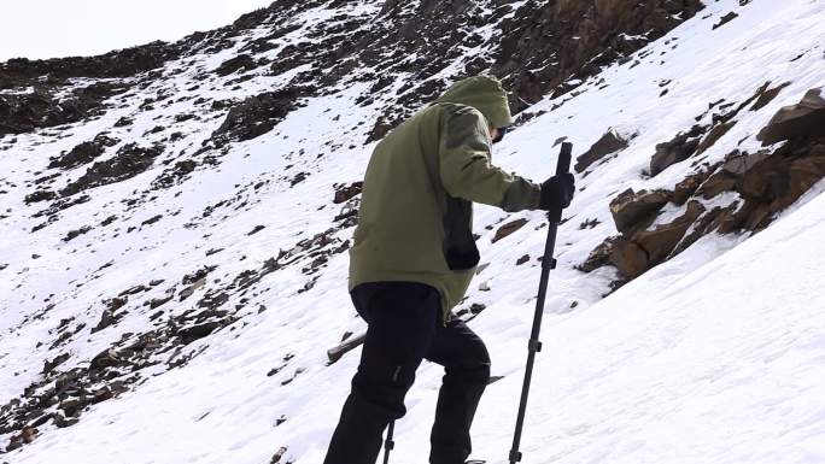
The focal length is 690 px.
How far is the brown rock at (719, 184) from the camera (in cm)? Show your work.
Opposite edges: (697, 192), (735, 176)
True size ≈ 39.7 cm
Size in the image = √((735 - 697)² + (192 - 176)²) = 41 px
Depth = focal length × true size / size in the image = 690 × 39.7 / 41 = 668.1 cm
